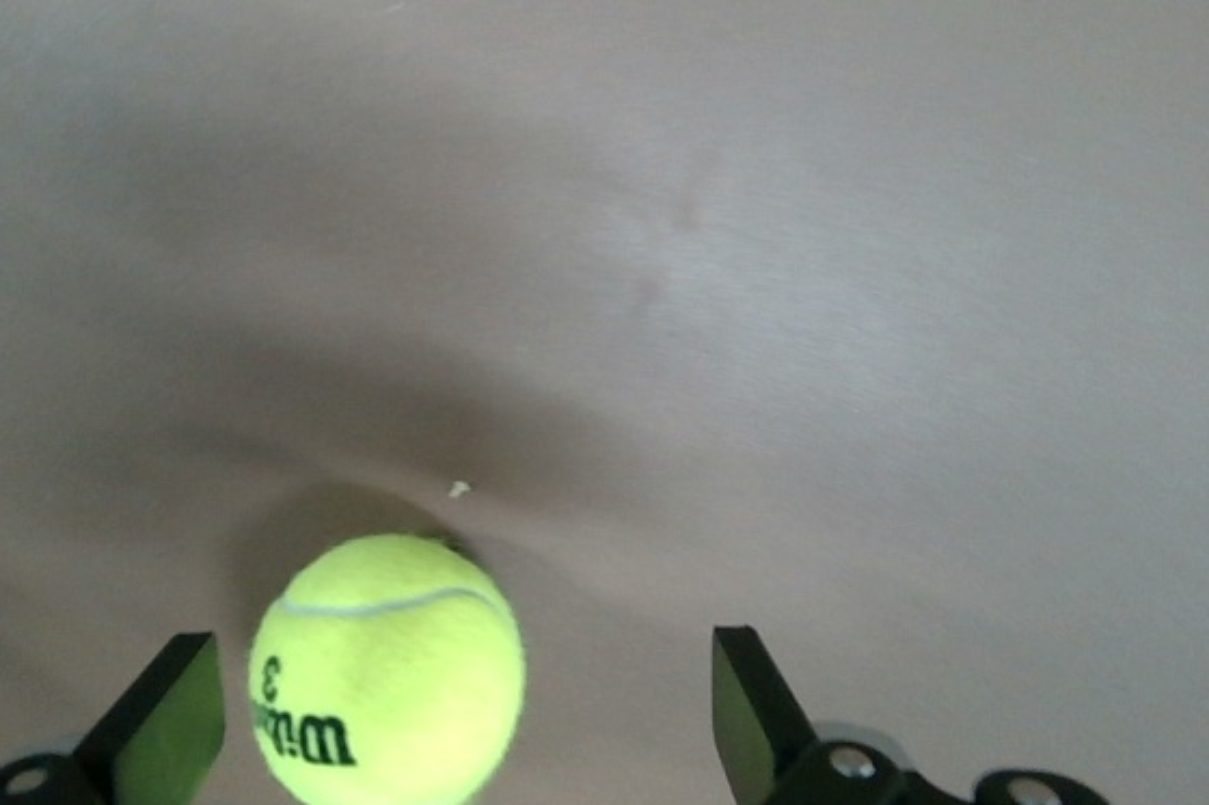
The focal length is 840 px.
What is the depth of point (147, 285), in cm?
22.4
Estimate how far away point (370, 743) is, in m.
0.178
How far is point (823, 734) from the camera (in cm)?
24.7
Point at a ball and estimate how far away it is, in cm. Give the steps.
Location: (391, 680)
Edge pixels: (249, 683), (525, 683)
Apparent size = 525 - 249 = 276 px
True size ≈ 6.4 cm
Distance from the camera = focal length · true size / apparent size = 840 · 6.4 / 276 = 19.5 cm
